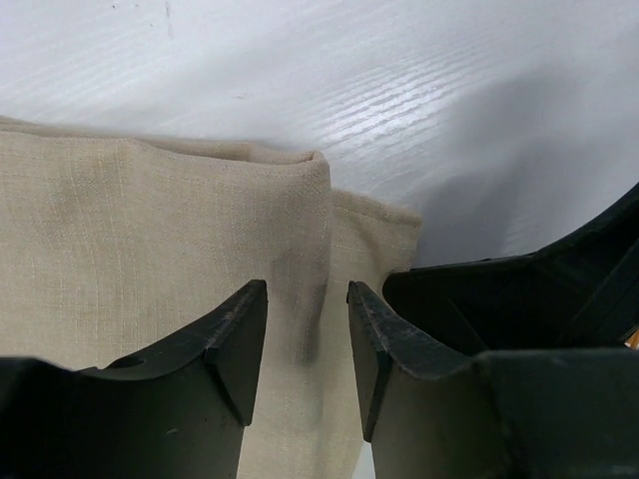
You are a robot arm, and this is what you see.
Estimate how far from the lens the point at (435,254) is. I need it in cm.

approx. 19.4 cm

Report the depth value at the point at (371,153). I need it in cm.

approx. 18.1 cm

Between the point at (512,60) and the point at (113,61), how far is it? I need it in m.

approx. 0.176 m

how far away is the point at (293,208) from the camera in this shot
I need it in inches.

approx. 6.0 in

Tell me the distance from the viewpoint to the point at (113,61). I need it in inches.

approx. 6.5 in

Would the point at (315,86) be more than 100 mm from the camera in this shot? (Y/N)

Y

